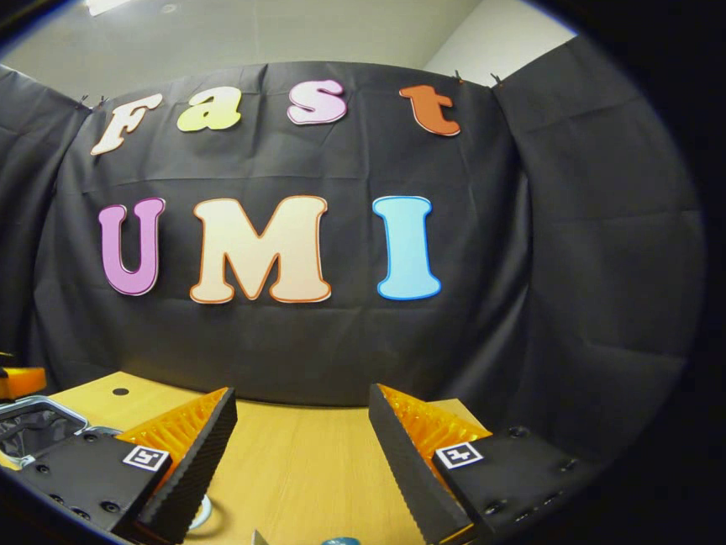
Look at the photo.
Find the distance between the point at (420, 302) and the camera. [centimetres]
71.5 cm.
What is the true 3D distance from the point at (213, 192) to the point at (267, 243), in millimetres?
237 mm.
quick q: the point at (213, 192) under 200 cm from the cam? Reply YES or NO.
YES.
